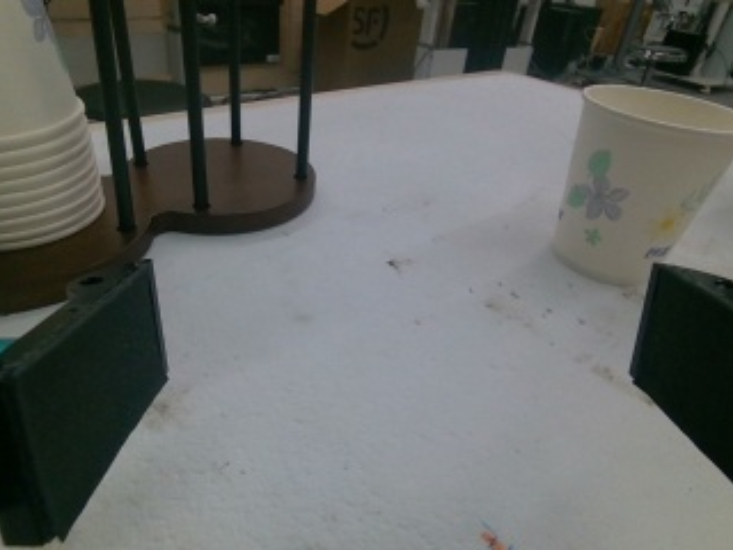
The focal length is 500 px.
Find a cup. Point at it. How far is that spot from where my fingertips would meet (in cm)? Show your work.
Where the fingertips would meet: at (395, 307), depth ≈ 11.4 cm
Cup: at (647, 182), depth ≈ 21.3 cm
Ahead = object depth − fingertip depth = 21.3 − 11.4 = 9.9 cm
Right of the fingertips ≈ 11.7 cm
Down from the fingertips ≈ -4.7 cm
Total distance = √(ahead² + right² + down²) = √(9.9² + 11.7² + (-4.7)²) = 16.0 cm
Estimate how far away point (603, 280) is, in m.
0.247
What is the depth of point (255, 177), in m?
0.281
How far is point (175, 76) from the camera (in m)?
1.773
